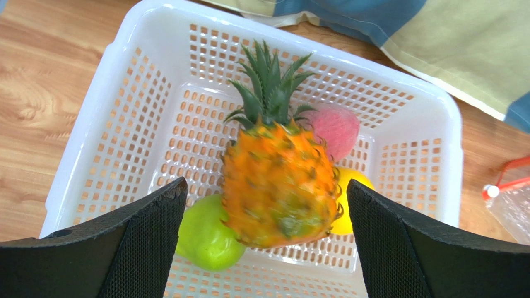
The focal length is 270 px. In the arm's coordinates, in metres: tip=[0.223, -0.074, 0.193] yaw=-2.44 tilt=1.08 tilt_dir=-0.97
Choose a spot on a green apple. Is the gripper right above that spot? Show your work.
Green apple: at (205, 239)
Where the gripper would land: (252, 191)
Error right in the picture ~ -0.035 m
Error up in the picture ~ -0.042 m
Picture right, in the arm's axes = (cos(yaw), sin(yaw)) = (cos(-2.44), sin(-2.44)) = (-0.764, -0.645)
Picture up, in the arm's axes = (-sin(yaw), cos(yaw)) = (0.645, -0.764)
Move = error right * picture right + error up * picture up = -0.035 * (-0.764, -0.645) + (-0.042) * (0.645, -0.764) = (0.000, 0.055) m
New position = tip + move = (0.223, -0.074) + (0.000, 0.055) = (0.223, -0.019) m
Length of the move = sqrt(0.000**2 + 0.055**2) = 0.055 m
Lined up (within 0.02 m)? 0.055 >= 0.02, so no
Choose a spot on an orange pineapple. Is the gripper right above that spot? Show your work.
Orange pineapple: at (280, 180)
Where the gripper would land: (252, 191)
Error right in the picture ~ 0.018 m
Error up in the picture ~ 0.008 m
Picture right, in the arm's axes = (cos(yaw), sin(yaw)) = (cos(-2.44), sin(-2.44)) = (-0.764, -0.645)
Picture up, in the arm's axes = (-sin(yaw), cos(yaw)) = (0.645, -0.764)
Move = error right * picture right + error up * picture up = 0.018 * (-0.764, -0.645) + 0.008 * (0.645, -0.764) = (-0.009, -0.018) m
New position = tip + move = (0.223, -0.074) + (-0.009, -0.018) = (0.214, -0.092) m
Length of the move = sqrt((-0.009)**2 + (-0.018)**2) = 0.02012 m
Lined up (within 0.02 m)? 0.02012 >= 0.02, so no
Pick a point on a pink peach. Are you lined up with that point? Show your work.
Pink peach: at (336, 127)
Where the gripper would land: (252, 191)
Error right in the picture ~ 0.099 m
Error up in the picture ~ 0.074 m
Picture right, in the arm's axes = (cos(yaw), sin(yaw)) = (cos(-2.44), sin(-2.44)) = (-0.764, -0.645)
Picture up, in the arm's axes = (-sin(yaw), cos(yaw)) = (0.645, -0.764)
Move = error right * picture right + error up * picture up = 0.099 * (-0.764, -0.645) + 0.074 * (0.645, -0.764) = (-0.028, -0.120) m
New position = tip + move = (0.223, -0.074) + (-0.028, -0.120) = (0.195, -0.194) m
Length of the move = sqrt((-0.028)**2 + (-0.120)**2) = 0.123 m
Lined up (within 0.02 m)? 0.123 >= 0.02, so no
